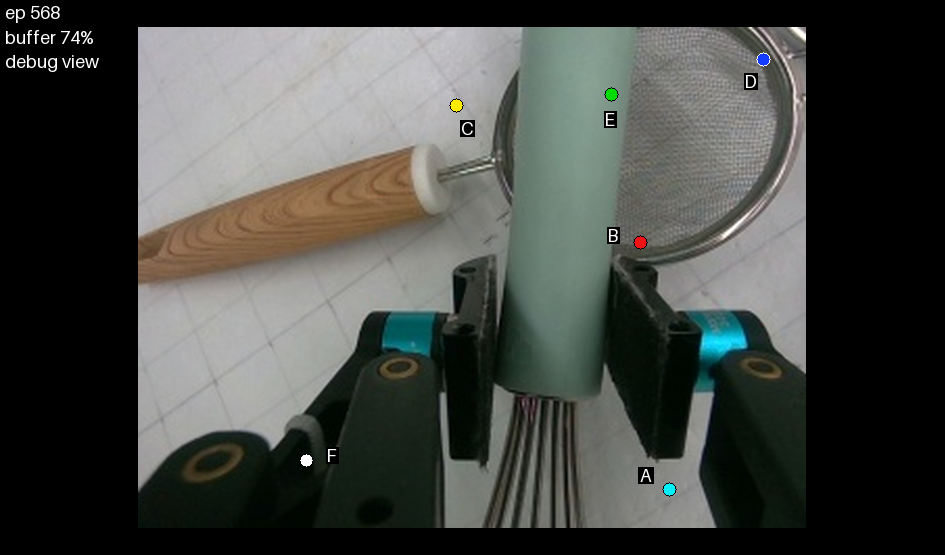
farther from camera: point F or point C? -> Point C is further away.
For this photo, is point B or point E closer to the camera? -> Point E.
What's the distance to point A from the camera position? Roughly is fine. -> The depth is 11 centimeters.
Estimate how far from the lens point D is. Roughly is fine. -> Point D sits about 10 centimeters away.
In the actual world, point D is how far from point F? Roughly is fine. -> About 12 centimeters.
